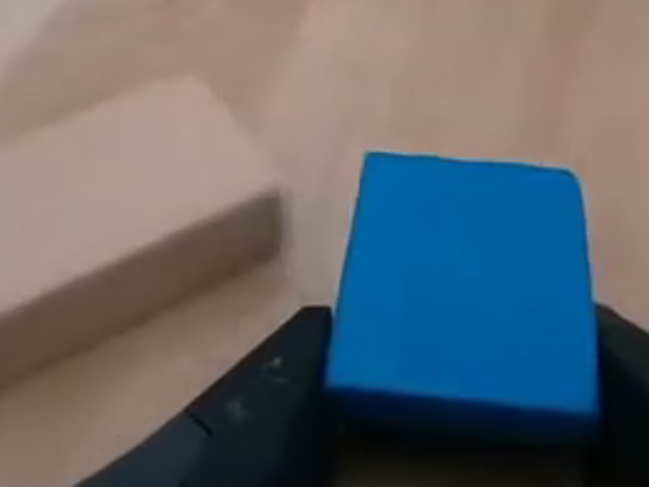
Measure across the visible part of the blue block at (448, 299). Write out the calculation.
Real size ~ 2.8 cm
Opposite edges: (340, 290), (596, 312)
Size in pixels = sqrt((596 - 340)**2 + (312 - 290)**2) = 257 px
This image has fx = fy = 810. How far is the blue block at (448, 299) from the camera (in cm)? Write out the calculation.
Distance = focal length * real size / size in pixels = 810 * 2.8 / 257 = 8.8 cm
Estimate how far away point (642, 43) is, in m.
0.159
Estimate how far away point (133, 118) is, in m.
0.120
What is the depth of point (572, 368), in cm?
8.4
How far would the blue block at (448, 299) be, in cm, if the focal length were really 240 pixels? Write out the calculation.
Distance = focal length * real size / size in pixels = 240 * 2.8 / 257 = 2.6 cm
